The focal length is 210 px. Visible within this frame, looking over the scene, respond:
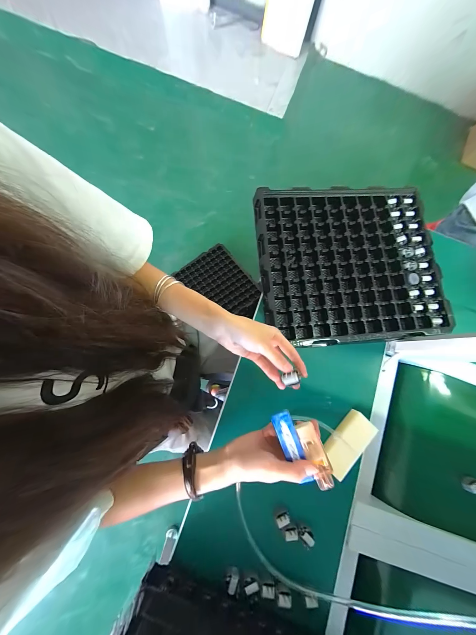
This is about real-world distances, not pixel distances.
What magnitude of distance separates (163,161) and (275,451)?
5.540 ft

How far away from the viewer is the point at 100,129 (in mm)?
1370

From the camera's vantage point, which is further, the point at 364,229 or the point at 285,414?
the point at 364,229

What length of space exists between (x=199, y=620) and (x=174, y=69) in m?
2.616

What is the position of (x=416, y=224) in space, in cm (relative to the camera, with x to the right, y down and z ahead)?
(41.7, -21.7, 48.7)

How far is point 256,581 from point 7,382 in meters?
0.484

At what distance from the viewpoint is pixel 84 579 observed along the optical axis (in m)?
0.895

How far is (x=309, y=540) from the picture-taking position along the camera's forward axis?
1.185 ft

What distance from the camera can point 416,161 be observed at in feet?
5.310

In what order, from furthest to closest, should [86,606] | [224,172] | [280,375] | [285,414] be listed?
[224,172]
[86,606]
[280,375]
[285,414]

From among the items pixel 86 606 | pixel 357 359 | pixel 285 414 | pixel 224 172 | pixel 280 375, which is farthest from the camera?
pixel 224 172

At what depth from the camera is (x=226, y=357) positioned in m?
0.551

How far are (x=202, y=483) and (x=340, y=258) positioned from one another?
0.491 meters

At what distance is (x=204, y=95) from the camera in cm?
137.5

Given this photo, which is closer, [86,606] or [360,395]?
[360,395]

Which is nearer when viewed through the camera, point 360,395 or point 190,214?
point 360,395

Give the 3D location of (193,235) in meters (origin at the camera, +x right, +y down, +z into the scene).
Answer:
(-0.269, -0.496, 1.261)

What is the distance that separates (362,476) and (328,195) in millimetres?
614

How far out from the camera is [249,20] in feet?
4.633

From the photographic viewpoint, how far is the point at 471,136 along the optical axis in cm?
136.9

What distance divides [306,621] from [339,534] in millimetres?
135

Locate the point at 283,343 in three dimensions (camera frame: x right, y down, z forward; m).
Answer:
(0.070, 0.041, 0.324)

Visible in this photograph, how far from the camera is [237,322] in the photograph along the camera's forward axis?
0.968 ft
